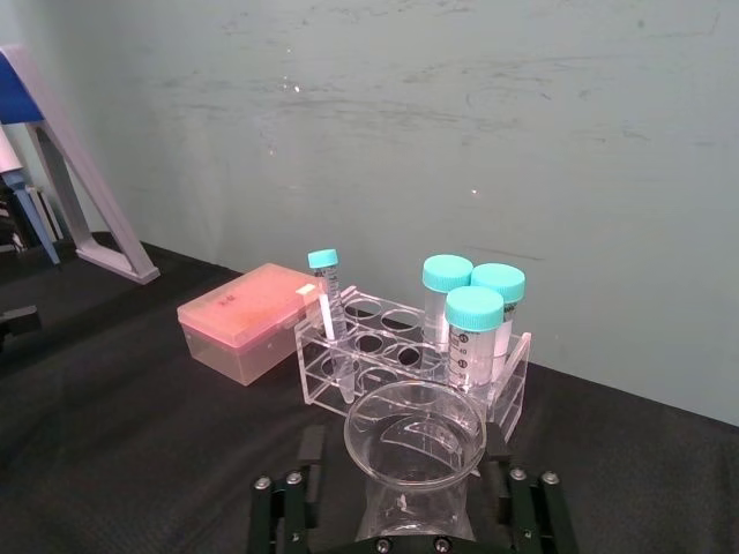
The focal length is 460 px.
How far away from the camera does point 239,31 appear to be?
0.782 m

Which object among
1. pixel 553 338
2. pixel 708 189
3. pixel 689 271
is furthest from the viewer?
pixel 553 338

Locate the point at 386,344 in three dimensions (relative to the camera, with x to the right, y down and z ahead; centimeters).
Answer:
(1.3, 5.0, 34.4)

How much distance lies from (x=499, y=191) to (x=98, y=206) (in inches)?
20.41

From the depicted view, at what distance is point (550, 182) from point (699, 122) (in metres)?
0.169

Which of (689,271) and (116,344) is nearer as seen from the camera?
(116,344)

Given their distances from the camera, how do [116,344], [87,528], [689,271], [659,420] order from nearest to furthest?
[87,528] < [659,420] < [116,344] < [689,271]

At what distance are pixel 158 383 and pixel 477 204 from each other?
1.597ft

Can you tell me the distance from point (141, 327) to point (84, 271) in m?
0.196

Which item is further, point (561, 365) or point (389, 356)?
point (561, 365)

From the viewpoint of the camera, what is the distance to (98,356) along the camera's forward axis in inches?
17.42

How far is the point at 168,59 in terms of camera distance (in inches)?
35.81

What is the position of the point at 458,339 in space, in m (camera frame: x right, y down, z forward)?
(0.053, 0.036, 0.268)

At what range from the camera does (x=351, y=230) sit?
833 mm

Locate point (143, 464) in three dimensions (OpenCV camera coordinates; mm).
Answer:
(-162, 134, 324)

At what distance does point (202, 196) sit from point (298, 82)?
1.349 ft

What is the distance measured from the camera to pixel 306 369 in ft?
1.164

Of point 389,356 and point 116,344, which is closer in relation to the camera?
point 389,356

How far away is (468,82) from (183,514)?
0.581 metres

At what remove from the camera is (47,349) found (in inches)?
18.00

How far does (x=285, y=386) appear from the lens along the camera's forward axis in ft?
1.280

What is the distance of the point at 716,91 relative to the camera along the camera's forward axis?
1.555 ft

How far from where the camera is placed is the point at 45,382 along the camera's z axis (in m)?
0.412
